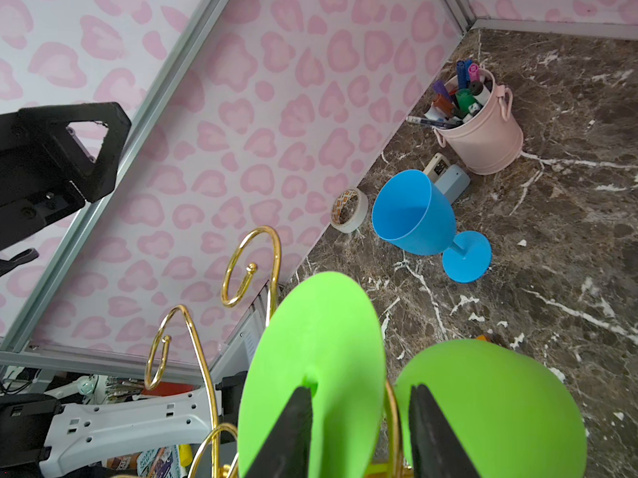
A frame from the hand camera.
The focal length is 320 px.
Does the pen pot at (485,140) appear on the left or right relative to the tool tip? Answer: right
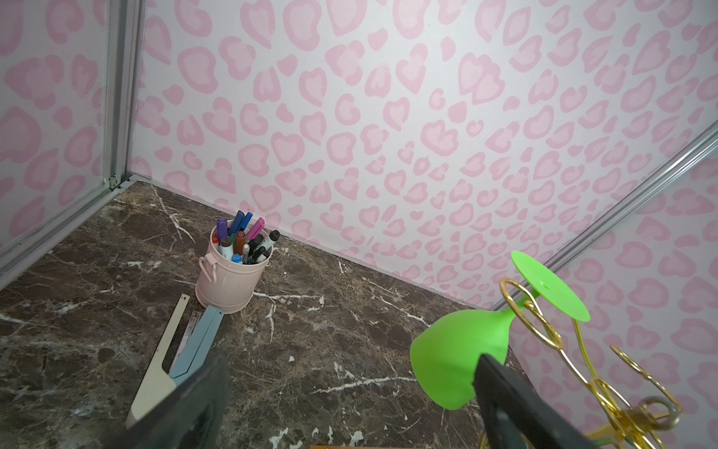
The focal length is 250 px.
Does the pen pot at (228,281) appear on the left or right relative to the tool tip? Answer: left
